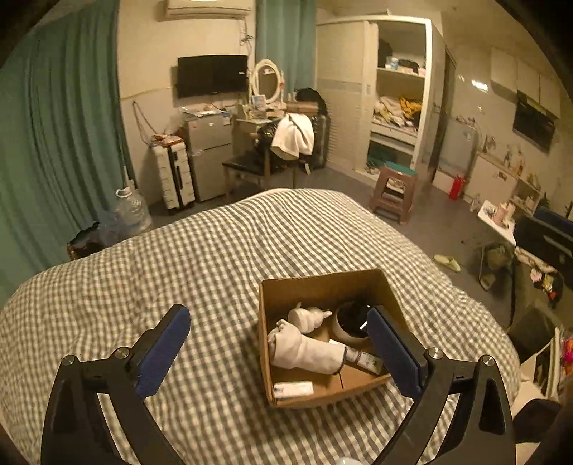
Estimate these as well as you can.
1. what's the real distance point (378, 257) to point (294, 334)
33.4 centimeters
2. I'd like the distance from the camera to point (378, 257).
52.4 centimeters
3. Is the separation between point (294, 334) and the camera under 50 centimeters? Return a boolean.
true
